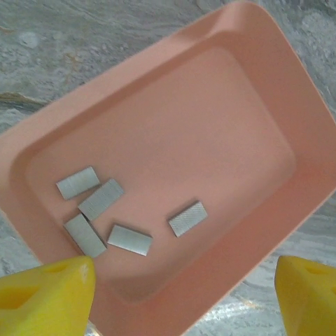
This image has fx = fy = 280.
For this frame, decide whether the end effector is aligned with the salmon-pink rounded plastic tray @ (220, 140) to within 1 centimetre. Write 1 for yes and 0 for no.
0
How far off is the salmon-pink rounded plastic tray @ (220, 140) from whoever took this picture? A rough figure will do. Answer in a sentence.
The salmon-pink rounded plastic tray @ (220, 140) appears at a camera distance of 20 centimetres.
